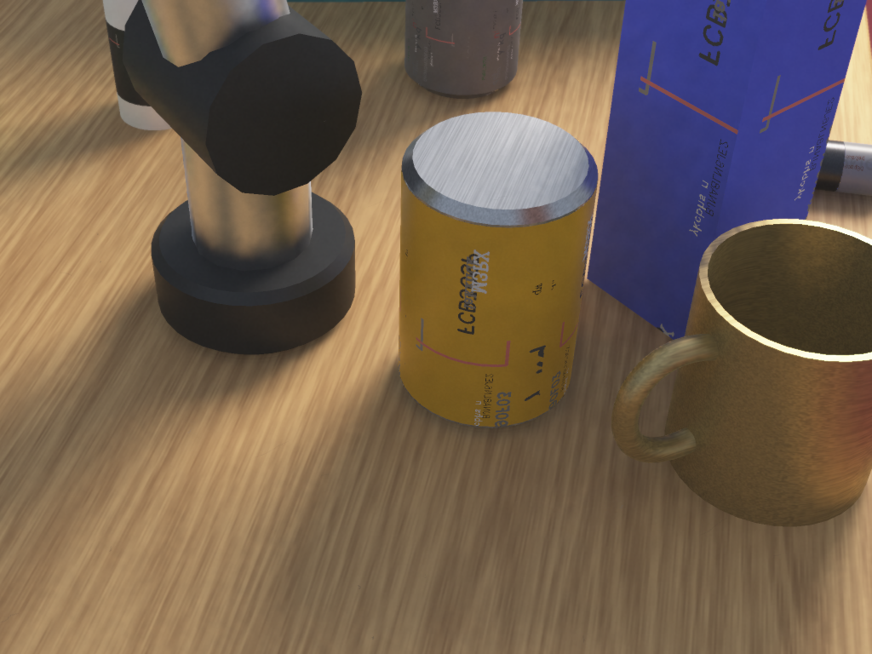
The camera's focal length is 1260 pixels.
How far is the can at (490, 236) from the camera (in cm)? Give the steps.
True size ~ 12.6 cm
Opposite edges: (464, 425), (508, 112)
Size in pixels = sqrt((508 - 464)**2 + (425 - 112)**2) = 316 px
Distance = focal length * true size / size in pixels = 1260 * 12.6 / 316 = 50.2 cm
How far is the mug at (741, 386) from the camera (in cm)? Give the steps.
True size ~ 11.2 cm
Opposite edges: (741, 226), (741, 518)
Size in pixels = 518 - 226 = 292 px
Distance = focal length * true size / size in pixels = 1260 * 11.2 / 292 = 48.3 cm
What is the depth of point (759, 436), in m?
0.456
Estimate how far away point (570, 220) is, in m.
0.455
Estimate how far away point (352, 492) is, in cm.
48.9
